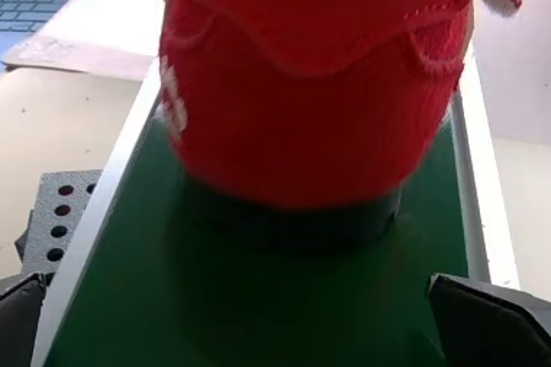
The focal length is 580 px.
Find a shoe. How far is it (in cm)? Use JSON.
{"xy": [315, 60], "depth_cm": 9.7}
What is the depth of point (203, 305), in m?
0.117
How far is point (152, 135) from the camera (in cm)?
15.4
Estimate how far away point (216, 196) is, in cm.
12.5
